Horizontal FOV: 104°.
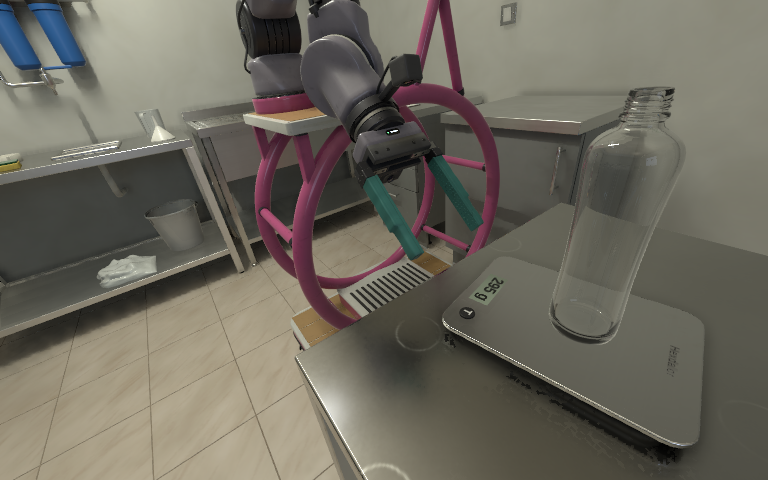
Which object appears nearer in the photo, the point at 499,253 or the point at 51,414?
the point at 499,253

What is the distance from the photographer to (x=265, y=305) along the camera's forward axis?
167.0cm

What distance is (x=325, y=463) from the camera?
3.152ft

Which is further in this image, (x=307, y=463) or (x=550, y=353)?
(x=307, y=463)

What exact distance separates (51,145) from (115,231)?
1.895ft

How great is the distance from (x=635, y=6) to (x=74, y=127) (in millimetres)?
2830

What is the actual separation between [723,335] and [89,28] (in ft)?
8.802

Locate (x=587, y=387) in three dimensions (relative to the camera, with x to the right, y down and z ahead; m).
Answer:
(0.177, 0.128, 0.260)

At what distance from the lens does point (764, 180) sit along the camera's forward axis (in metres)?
1.048

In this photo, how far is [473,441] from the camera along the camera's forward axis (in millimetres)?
249

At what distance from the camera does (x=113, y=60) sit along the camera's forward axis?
173.3 centimetres

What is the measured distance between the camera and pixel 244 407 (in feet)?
3.793

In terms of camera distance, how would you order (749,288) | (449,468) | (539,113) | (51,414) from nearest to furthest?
(449,468), (749,288), (539,113), (51,414)

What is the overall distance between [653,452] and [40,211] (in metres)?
2.744

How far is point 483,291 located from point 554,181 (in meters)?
0.851

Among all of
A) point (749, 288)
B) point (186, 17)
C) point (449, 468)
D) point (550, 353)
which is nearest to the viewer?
point (449, 468)

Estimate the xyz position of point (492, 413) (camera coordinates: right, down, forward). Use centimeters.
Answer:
(9.7, 15.4, 26.7)

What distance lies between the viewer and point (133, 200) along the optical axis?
2.011 m

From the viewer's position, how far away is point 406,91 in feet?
2.413

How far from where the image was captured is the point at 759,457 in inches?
8.67

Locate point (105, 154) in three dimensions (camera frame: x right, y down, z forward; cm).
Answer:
(-129.9, -39.9, 139.7)

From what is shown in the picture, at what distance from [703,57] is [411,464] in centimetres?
160.4

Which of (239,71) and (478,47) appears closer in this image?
(478,47)
